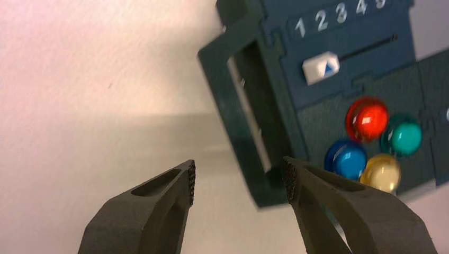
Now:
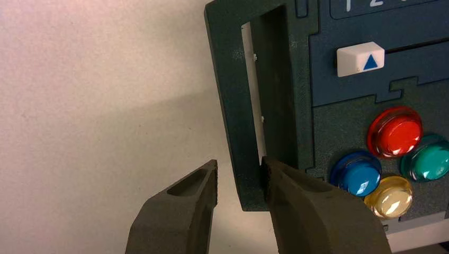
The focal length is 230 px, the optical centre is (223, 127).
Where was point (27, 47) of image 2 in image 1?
[89, 165]
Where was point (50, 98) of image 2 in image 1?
[93, 202]
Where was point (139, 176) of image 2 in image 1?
out of view
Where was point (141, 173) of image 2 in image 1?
out of view
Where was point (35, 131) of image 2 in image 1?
[72, 227]
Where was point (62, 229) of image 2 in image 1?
out of view
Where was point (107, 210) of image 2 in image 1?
out of view
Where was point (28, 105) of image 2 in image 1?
[74, 206]
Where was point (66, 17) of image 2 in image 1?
[125, 148]
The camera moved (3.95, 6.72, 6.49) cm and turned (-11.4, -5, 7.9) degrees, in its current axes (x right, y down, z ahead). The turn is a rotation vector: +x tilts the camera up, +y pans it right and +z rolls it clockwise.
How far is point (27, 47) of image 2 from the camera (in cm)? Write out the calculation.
In image 1: (89, 165)
Lens distortion: small
Corrected for the turn = (89, 165) rotated by (11.4, 5, -7.9) degrees = (120, 134)
Shift in x = 120 - 27 = 93 px
Pixels from centre = 120 - 223 = -103 px
Depth = (focal length * move right - pixels from centre * move ahead) / shift = (230 * 3.95 - (-103) * 6.49) / 93 = (908.5 - (-668.47)) / 93 = 1576.97 / 93 = 17.0 cm
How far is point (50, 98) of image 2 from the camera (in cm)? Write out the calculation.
In image 1: (93, 202)
Lens distortion: small
Corrected for the turn = (93, 202) rotated by (11.4, 5, -7.9) degrees = (131, 166)
Shift in x = 131 - 50 = 81 px
Pixels from centre = 131 - 223 = -92 px
Depth = (focal length * move right - pixels from centre * move ahead) / shift = (230 * 3.95 - (-92) * 6.49) / 81 = (908.5 - (-597.08)) / 81 = 1505.58 / 81 = 18.6 cm
